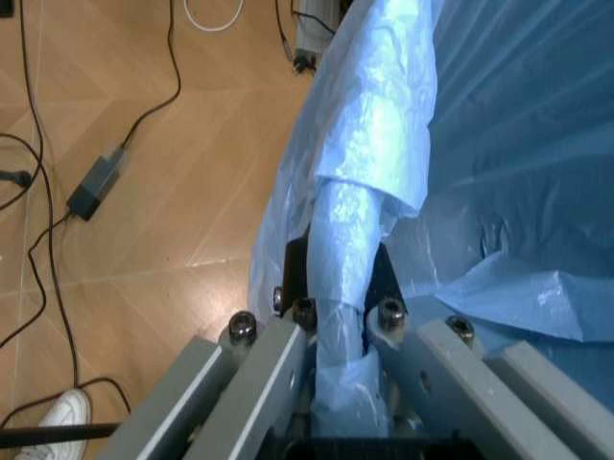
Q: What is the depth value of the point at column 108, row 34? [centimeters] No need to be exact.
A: ~94 cm.
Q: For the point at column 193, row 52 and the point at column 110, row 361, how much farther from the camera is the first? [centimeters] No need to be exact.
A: ~21 cm.
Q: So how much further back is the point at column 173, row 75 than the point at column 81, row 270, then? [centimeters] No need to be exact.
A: ~15 cm.
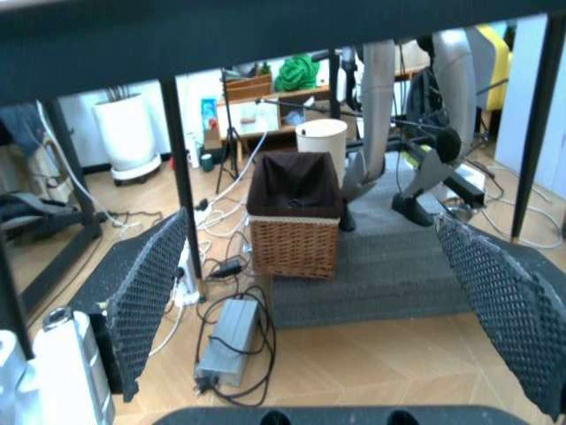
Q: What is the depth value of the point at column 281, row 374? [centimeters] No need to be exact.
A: ~91 cm.
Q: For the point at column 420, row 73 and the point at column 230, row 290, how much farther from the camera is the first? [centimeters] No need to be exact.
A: ~93 cm.
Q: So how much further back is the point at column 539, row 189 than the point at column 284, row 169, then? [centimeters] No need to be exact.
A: ~23 cm.
